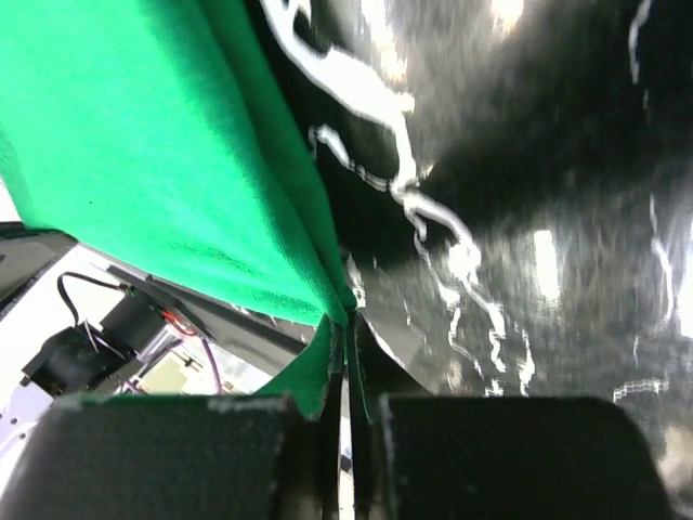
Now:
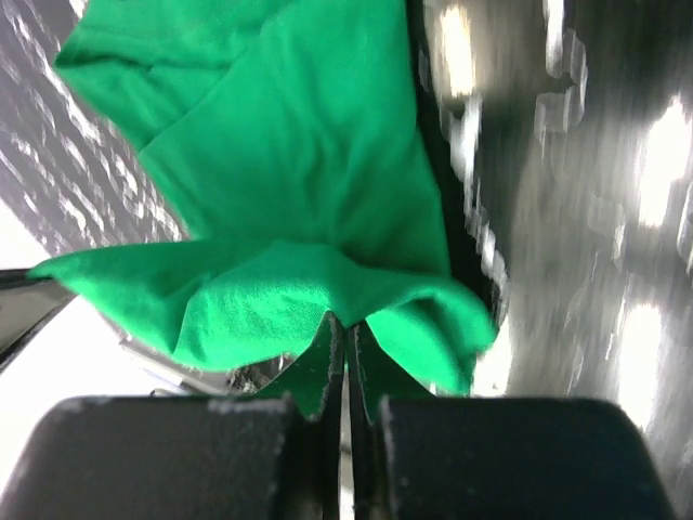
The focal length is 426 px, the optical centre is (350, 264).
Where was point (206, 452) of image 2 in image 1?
on the gripper
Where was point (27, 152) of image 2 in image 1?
out of view
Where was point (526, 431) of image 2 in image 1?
on the gripper
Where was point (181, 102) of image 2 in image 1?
out of view
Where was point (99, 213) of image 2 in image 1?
out of view
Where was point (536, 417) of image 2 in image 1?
on the gripper
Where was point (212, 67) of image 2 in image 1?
out of view
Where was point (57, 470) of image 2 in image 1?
on the gripper
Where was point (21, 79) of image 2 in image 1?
out of view
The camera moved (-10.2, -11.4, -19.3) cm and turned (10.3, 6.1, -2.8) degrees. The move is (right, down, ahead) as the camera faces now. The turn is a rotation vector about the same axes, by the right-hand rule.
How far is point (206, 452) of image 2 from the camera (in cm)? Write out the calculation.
Match in image 1: it moves with the camera, so can't triangulate
Estimated depth ≈ 3.1 cm
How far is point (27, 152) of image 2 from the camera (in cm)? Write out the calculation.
Match in image 1: out of view, so can't triangulate
Estimated depth ≈ 44.9 cm
